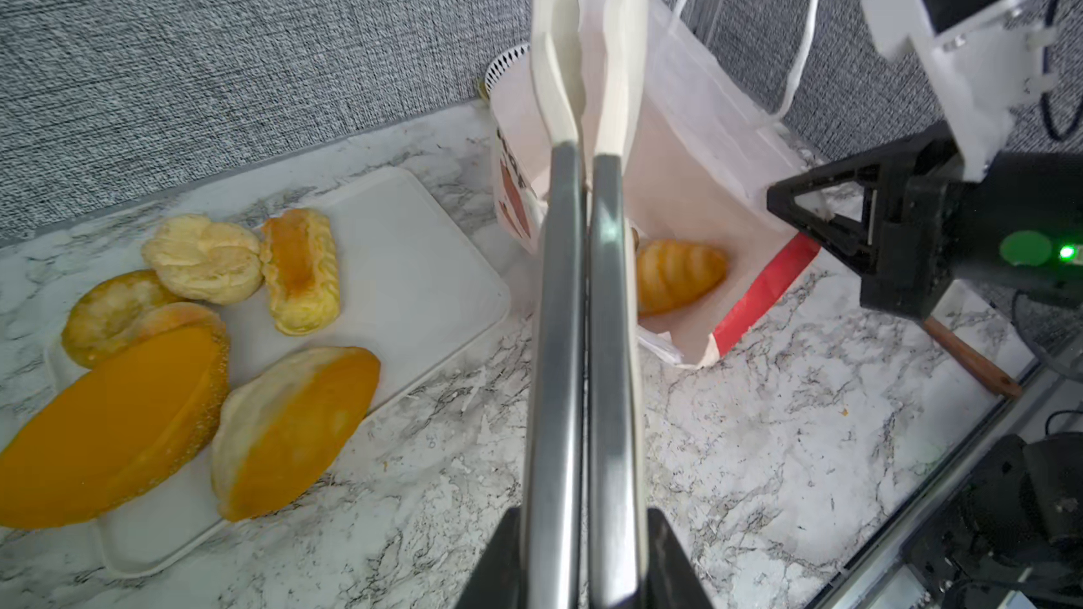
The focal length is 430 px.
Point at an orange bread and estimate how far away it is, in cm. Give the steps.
Position in the image: (129, 424)
Endpoints: (75, 383), (149, 489)
Size in the image = √((149 - 75)² + (489 - 383)²) = 129 px
Physical size ≈ 9.6 cm
Distance = focal length × physical size / size in the image = 430 × 9.6 / 129 = 32.0 cm
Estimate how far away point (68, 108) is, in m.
0.458
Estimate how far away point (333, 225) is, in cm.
51.4
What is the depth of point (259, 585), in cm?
34.1
